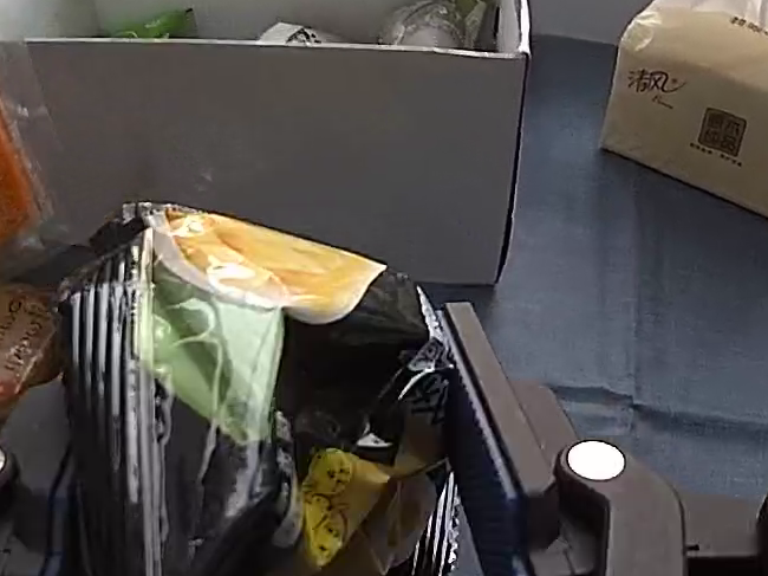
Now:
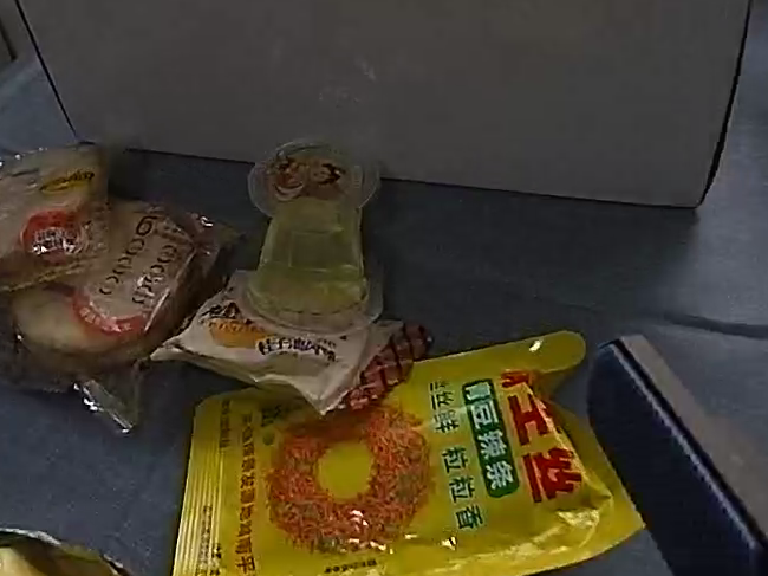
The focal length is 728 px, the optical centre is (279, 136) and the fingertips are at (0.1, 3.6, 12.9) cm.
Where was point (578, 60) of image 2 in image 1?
[374, 168]
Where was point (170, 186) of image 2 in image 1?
[36, 269]
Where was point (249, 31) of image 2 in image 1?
[99, 142]
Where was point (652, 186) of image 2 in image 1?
[450, 268]
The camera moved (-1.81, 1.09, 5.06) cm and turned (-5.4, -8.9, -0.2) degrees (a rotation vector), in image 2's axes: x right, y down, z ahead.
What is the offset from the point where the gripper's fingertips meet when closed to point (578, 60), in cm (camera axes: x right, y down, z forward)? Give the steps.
Same point in image 1: (374, 168)
Lens distortion: too large to triangulate
Depth by eye ≈ 22.7 cm
Right of the camera ≈ 9.9 cm
Down from the camera ≈ -2.5 cm
Offset = (right, down, depth) − fingertips = (9.9, -2.5, 22.7) − (0.1, 3.6, 12.9) = (9.8, -6.1, 9.8) cm
Would the fingertips close on that exact spot? no
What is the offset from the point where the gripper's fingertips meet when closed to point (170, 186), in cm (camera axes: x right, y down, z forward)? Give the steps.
Same point in image 1: (36, 269)
Lens distortion: too large to triangulate
Depth by eye ≈ 31.5 cm
Right of the camera = (x − centre x) × depth / focal length = (170 − 279) × 31.5 / 728 = -4.7 cm
Down from the camera = (y − centre y) × depth / focal length = (186 − 136) × 31.5 / 728 = 2.2 cm
Offset = (right, down, depth) − fingertips = (-4.7, 2.2, 31.5) − (0.1, 3.6, 12.9) = (-4.8, -1.4, 18.6) cm
Would the fingertips close on that exact spot? no
